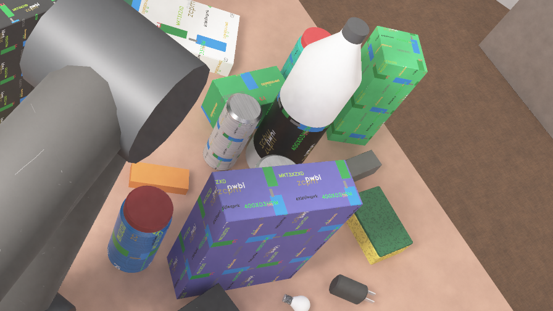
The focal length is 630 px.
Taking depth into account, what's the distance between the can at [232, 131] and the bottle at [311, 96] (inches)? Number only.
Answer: 5.1
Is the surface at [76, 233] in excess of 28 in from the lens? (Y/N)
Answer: N.
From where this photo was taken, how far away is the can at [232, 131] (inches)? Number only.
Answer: 34.6
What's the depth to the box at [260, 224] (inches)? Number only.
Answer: 27.0
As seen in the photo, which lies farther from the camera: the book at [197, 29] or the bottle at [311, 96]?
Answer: book
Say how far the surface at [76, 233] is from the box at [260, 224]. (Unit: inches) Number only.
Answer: 8.3
